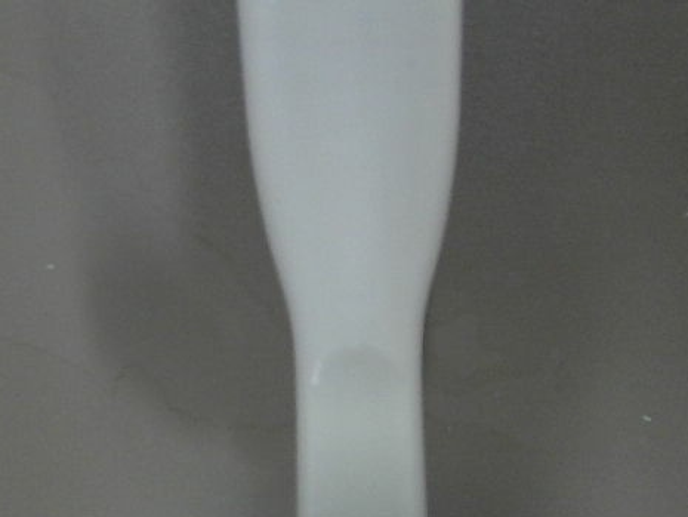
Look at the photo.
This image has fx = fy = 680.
**Which object has the greater depth, pixel <425, 474> or pixel <355, 458>?**
Pixel <425, 474>.

**Find the distance between pixel <207, 132> and the camera.**
About 18.7 cm.

**Given 42 cm, is pixel <462, 252> nearer the camera than that?**
Yes.

